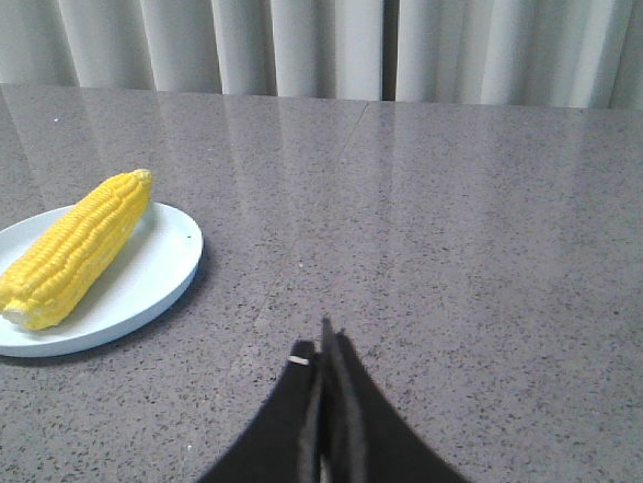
Seen from the camera, the spot at pixel (35, 430) lies at a depth of 302mm.
The spot at pixel (90, 80) has a depth from the camera of 849mm.
In camera coordinates, the spot at pixel (180, 287) has a depth of 379mm.
Judging by eye, the spot at pixel (394, 344) is 348mm from the camera.
Between the spot at pixel (332, 433) and the spot at pixel (122, 377), the one that comes first in depth is the spot at pixel (332, 433).
In this image, the depth of the spot at pixel (47, 392) is roughly 325mm.
The distance from the spot at pixel (180, 287) to the spot at pixel (394, 344) is 153mm.
distance from the spot at pixel (35, 430) to the spot at pixel (332, 433) is roughly 278mm
